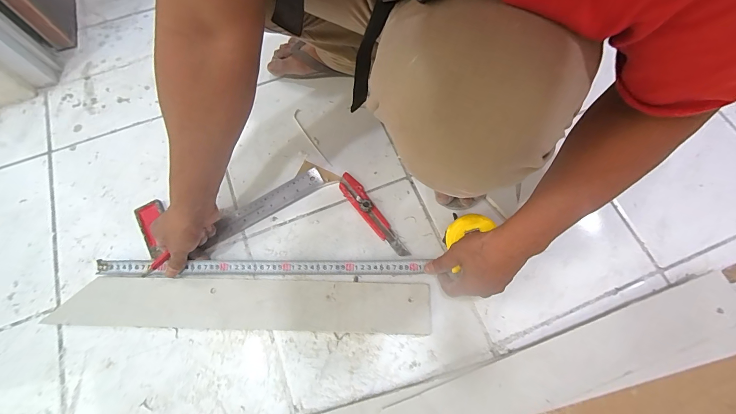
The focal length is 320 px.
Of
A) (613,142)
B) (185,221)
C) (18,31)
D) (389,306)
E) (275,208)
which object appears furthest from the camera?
(18,31)

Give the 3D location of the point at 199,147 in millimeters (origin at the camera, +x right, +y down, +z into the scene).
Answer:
(-197, -70, 372)

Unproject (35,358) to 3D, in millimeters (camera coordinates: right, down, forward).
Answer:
(-482, 220, 464)

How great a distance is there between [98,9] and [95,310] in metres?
0.655

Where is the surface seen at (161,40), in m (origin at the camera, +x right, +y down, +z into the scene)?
(-0.199, -0.160, 0.308)

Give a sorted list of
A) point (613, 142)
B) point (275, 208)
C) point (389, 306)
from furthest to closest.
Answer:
1. point (275, 208)
2. point (389, 306)
3. point (613, 142)

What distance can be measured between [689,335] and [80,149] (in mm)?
1017

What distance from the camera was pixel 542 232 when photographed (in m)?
0.374

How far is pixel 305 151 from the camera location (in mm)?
579

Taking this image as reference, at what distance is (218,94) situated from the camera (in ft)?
1.129

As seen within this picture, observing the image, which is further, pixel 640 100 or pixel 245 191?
pixel 245 191

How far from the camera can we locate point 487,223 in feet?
1.481

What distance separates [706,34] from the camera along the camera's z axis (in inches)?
7.31

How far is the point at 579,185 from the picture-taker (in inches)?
13.85

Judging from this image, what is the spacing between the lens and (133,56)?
0.660 m

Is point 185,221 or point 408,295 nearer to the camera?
point 185,221

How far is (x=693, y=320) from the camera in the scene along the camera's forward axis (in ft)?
1.444

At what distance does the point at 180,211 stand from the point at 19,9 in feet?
1.841

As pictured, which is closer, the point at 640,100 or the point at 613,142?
the point at 640,100

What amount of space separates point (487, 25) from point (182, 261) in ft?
1.630

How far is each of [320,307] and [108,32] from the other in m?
0.739

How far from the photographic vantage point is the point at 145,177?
1.852 ft

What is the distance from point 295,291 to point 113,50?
64.3 centimetres
